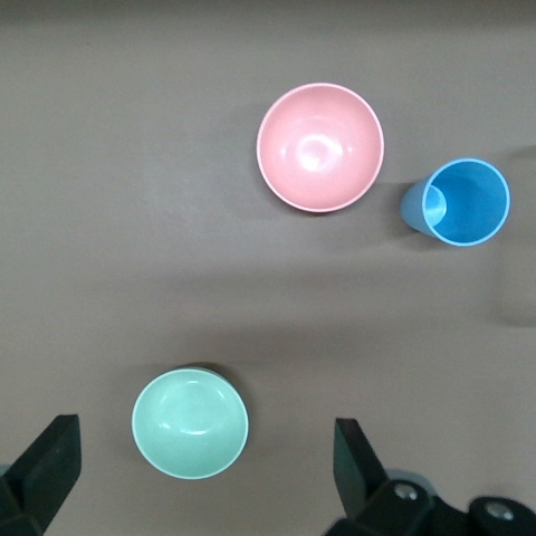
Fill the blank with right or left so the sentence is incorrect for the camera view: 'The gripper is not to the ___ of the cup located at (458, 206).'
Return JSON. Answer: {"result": "left"}
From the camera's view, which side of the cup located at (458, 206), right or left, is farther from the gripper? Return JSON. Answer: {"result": "right"}
